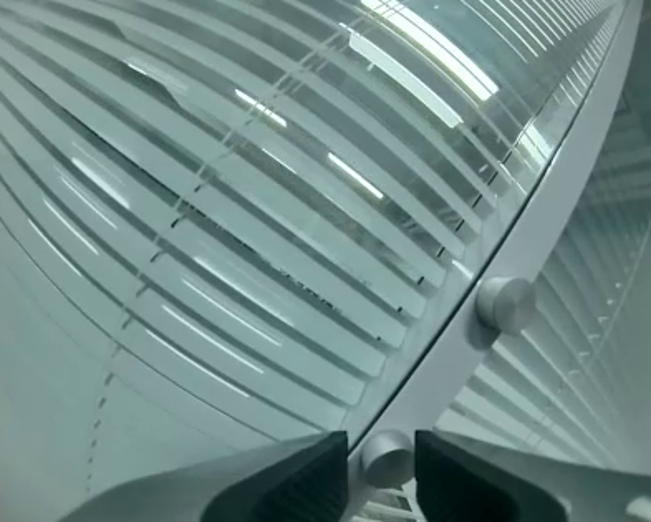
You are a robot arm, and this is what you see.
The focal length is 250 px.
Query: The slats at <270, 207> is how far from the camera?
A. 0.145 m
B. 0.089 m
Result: A. 0.145 m
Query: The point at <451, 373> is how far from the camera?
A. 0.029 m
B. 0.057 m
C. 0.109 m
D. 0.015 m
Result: C. 0.109 m
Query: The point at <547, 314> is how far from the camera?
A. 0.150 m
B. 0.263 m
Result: A. 0.150 m
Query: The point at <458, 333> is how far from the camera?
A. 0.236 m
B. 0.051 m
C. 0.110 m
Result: C. 0.110 m
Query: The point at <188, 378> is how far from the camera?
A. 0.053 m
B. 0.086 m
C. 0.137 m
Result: C. 0.137 m
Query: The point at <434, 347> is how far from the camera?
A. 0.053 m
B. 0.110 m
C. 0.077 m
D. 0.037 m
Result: B. 0.110 m
